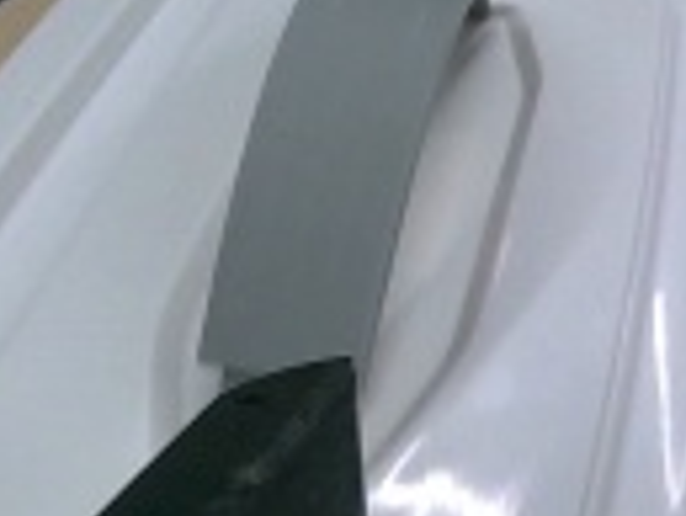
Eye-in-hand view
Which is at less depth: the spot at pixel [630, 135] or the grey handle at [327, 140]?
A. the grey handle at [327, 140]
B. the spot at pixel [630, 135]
A
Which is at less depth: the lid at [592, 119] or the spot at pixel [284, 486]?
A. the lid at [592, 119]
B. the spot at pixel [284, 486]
B
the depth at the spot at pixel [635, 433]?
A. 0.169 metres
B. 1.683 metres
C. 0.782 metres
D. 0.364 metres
A
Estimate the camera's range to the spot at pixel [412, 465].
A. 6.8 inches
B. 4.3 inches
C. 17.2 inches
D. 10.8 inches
A
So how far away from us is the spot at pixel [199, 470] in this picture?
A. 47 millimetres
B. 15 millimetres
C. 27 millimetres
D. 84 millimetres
D
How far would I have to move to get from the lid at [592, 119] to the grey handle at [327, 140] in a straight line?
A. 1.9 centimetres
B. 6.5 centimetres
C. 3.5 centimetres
B
